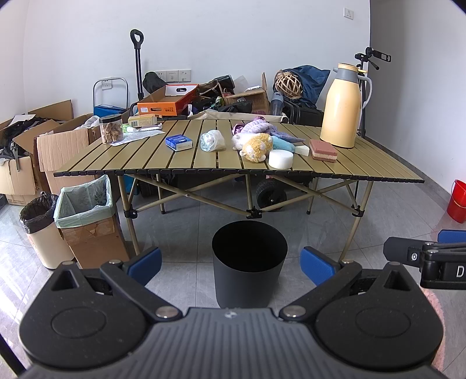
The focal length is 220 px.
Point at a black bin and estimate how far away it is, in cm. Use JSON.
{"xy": [249, 265], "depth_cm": 77.5}
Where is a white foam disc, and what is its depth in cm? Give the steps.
Pixel: (280, 159)
Endpoints: (268, 158), (293, 160)
Size in the image = √((293 - 268)² + (160 - 158)²) = 25 px
True size ≈ 6.1 cm
Distance = focal length · true size / size in the image = 220 · 6.1 / 25 = 53.7 cm
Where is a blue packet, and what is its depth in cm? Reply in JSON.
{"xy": [178, 142], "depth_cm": 58.3}
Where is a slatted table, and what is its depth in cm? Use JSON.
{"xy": [145, 160], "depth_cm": 53.1}
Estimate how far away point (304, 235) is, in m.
1.05
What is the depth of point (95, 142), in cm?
68.1
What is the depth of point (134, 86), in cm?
130.5
